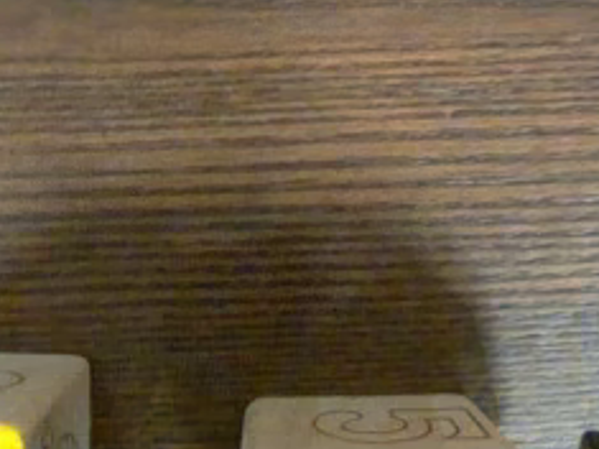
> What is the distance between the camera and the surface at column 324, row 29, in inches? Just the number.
4.2
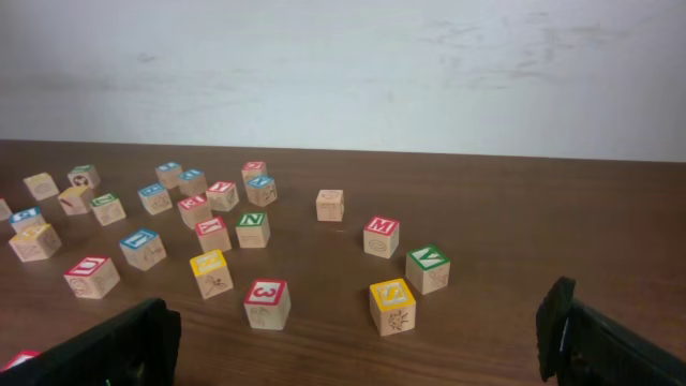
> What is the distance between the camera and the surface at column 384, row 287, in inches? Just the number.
11.6
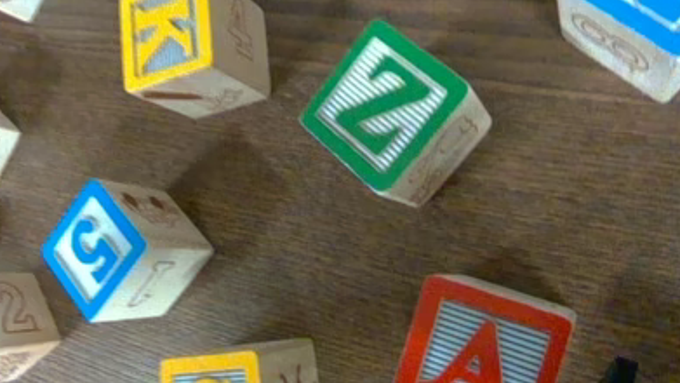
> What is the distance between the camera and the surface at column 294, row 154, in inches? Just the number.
6.8
